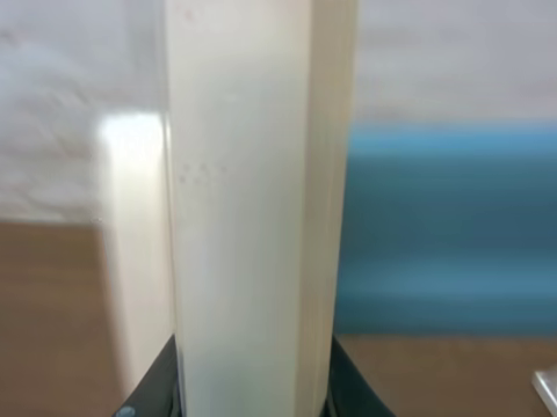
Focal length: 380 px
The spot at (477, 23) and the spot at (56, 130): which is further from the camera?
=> spot at (56, 130)
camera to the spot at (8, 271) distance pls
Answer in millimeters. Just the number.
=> 446
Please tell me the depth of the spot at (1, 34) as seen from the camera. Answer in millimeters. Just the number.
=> 396
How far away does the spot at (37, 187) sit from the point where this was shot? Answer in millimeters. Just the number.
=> 495
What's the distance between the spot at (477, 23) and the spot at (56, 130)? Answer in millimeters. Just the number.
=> 473
